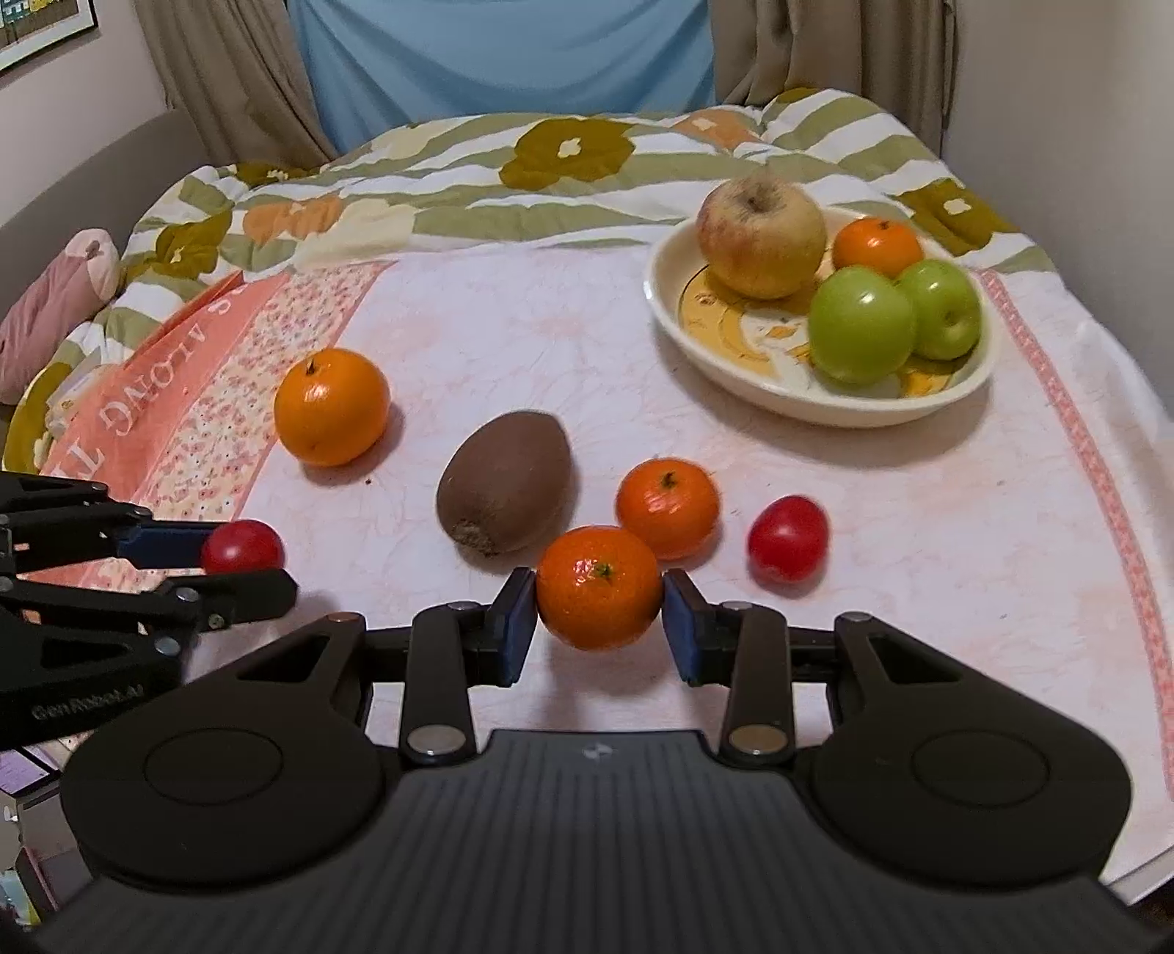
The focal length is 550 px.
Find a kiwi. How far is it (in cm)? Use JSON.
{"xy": [507, 481], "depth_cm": 19.8}
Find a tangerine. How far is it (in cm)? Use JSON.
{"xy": [596, 574], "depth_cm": 12.5}
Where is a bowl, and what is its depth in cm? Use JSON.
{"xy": [748, 346], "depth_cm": 27.4}
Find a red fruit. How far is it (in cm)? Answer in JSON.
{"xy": [789, 534], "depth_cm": 18.2}
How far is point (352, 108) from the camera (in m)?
1.295
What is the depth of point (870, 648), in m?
0.078
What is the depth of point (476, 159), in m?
0.960
